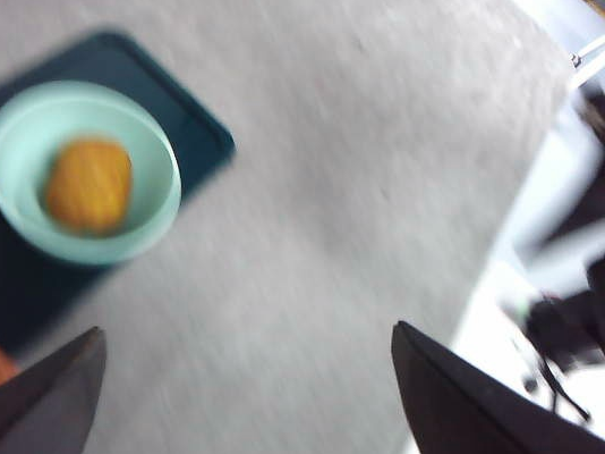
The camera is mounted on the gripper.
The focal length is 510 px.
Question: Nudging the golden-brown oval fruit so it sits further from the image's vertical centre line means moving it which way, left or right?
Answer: left

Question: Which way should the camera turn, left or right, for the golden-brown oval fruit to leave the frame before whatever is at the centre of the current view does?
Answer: right

